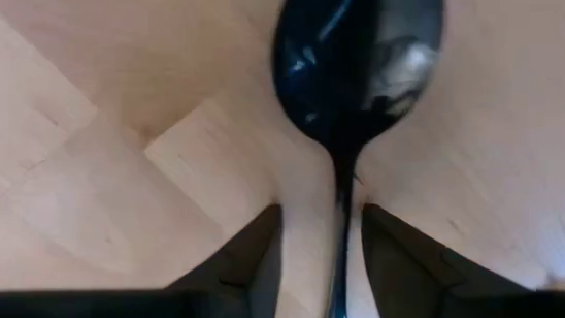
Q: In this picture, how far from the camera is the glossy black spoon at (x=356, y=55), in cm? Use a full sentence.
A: The z-distance from the camera to the glossy black spoon at (x=356, y=55) is 8.1 cm.
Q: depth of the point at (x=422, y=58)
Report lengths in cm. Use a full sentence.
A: The distance between the lens and the point at (x=422, y=58) is 8.1 cm.
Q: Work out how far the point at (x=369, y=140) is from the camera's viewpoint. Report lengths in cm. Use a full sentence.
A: From the viewpoint of this photo, the point at (x=369, y=140) is 9.0 cm away.
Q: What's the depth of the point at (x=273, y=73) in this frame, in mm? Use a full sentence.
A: In camera coordinates, the point at (x=273, y=73) has a depth of 84 mm.
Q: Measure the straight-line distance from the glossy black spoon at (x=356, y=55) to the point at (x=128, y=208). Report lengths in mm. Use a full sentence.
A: The Euclidean distance from the glossy black spoon at (x=356, y=55) to the point at (x=128, y=208) measures 79 mm.
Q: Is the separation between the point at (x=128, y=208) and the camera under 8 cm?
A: no
